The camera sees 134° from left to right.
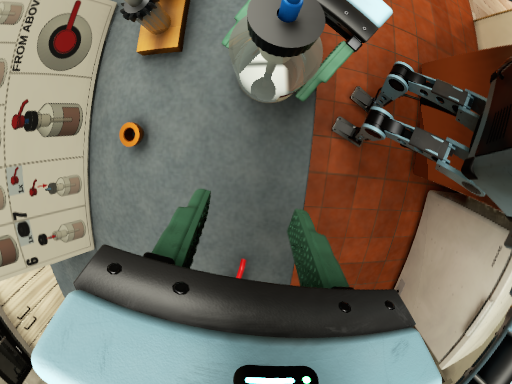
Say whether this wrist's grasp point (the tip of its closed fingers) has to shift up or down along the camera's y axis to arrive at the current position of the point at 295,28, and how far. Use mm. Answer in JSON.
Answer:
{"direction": "up", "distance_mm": 109}

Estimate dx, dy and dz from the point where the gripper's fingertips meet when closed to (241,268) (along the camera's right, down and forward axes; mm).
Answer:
(-17, 98, 154)

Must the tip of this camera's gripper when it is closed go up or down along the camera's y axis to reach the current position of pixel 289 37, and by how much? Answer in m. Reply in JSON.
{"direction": "up", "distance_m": 0.102}

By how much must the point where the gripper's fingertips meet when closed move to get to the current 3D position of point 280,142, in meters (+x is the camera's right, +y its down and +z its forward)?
(0.035, -0.077, 0.124)

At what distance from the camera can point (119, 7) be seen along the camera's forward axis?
205mm

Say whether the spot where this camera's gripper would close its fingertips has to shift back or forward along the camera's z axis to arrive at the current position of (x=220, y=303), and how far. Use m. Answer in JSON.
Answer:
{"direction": "back", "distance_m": 0.099}

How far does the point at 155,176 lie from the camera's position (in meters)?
0.28

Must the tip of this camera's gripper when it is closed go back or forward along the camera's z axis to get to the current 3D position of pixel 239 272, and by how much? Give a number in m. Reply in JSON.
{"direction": "forward", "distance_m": 0.156}

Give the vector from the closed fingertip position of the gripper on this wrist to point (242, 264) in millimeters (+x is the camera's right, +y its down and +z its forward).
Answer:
(-16, 92, 156)

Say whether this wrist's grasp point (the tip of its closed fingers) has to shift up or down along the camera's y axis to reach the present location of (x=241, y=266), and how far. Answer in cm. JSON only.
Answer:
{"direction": "down", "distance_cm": 9.5}

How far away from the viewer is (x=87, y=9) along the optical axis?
166 millimetres

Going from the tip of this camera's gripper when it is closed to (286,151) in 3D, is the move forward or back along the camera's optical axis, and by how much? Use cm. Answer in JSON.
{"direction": "forward", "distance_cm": 12.7}

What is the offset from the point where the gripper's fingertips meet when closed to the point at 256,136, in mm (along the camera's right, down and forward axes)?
(4, -85, 121)

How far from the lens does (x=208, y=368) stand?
0.04 m

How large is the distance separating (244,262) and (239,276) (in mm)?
24

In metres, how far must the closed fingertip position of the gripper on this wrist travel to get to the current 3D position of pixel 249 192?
0.14

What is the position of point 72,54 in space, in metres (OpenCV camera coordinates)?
(-0.254, -0.191, 0.184)

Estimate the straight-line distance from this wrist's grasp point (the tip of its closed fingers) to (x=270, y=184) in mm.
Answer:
143
